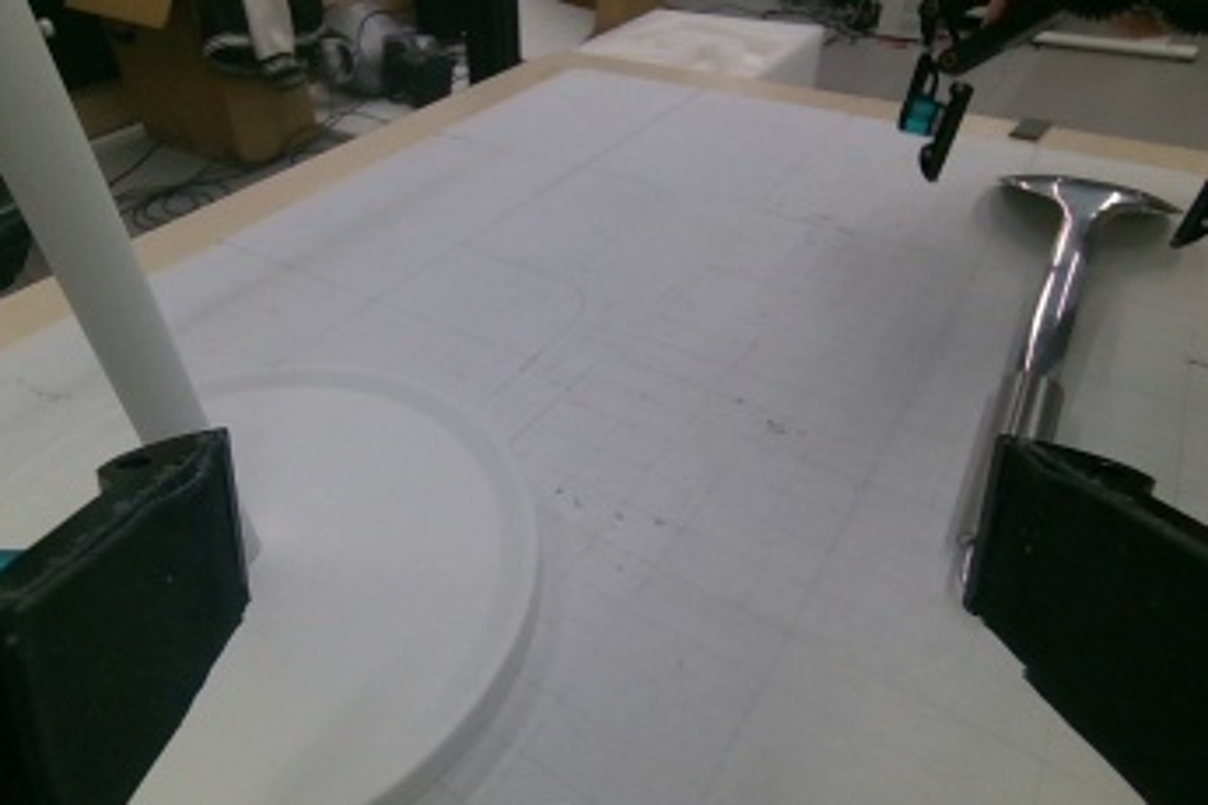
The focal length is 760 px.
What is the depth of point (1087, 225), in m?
0.428
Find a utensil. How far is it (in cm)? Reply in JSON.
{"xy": [1055, 299], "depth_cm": 37.3}
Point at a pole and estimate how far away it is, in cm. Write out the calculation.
Pixel: (64, 225)
Opposite edges: (29, 228), (107, 188)
Size in the image = √((107 − 29)² + (228 − 188)²) = 88 px
Physical size ≈ 1.9 cm
Distance = focal length × physical size ÷ size in the image = 760 × 1.9 ÷ 88 = 16.4 cm
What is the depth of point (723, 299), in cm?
38.8
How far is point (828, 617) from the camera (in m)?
0.242
